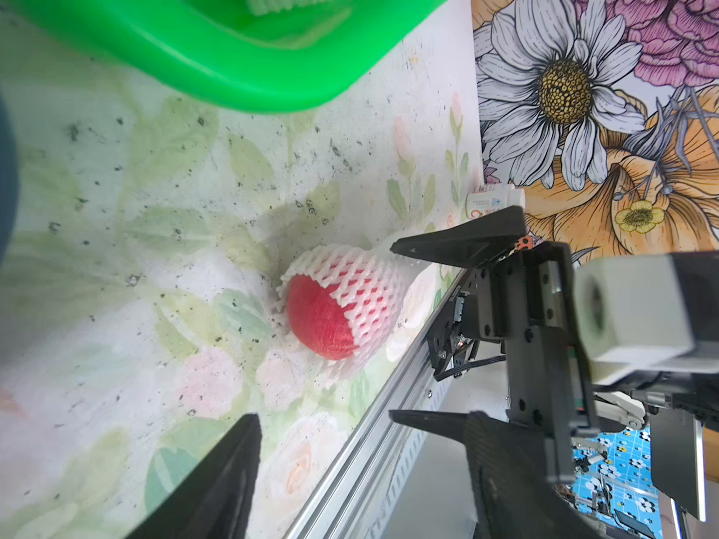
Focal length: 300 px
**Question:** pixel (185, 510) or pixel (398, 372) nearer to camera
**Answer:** pixel (185, 510)

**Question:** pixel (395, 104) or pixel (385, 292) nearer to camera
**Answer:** pixel (385, 292)

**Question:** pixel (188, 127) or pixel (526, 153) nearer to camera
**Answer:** pixel (188, 127)

